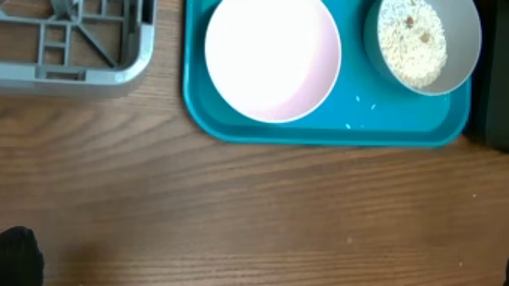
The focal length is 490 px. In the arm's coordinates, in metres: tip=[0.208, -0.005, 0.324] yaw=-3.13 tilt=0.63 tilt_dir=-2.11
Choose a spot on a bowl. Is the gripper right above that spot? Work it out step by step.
Bowl: pixel (271, 42)
Spot straight below the gripper: (133, 146)
Gap right in the picture ≈ 0.114 m
Gap up in the picture ≈ 0.092 m
Picture right, in the arm's axes = (cos(yaw), sin(yaw)) = (cos(-3.13), sin(-3.13)) = (-1.000, -0.012)
Picture up, in the arm's axes = (-sin(yaw), cos(yaw)) = (0.012, -1.000)
Move = gap right × picture right + gap up × picture up = 0.114 × (-1.000, -0.012) + 0.092 × (0.012, -1.000) = (-0.113, -0.093) m
Goal = tip + move = (0.208, -0.005) + (-0.113, -0.093) = (0.095, -0.098) m
Length of the move = √((-0.113)² + (-0.093)²) = 0.146 m
Lined up (within 0.02 m)? 0.146 ≥ 0.02, so no
